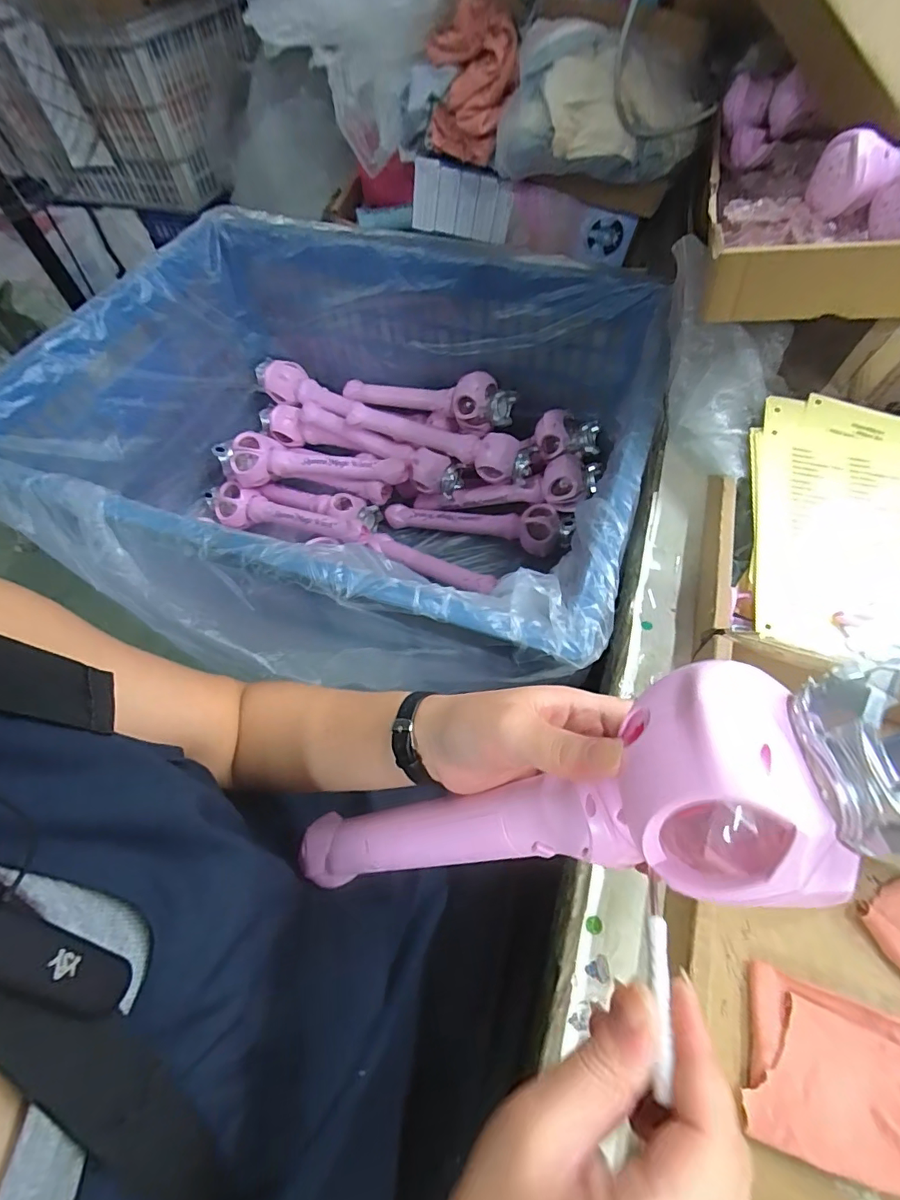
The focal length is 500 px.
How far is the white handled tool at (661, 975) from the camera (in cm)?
17.9
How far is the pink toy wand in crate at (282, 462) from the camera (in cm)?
92.0
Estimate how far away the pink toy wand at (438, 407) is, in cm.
92.0
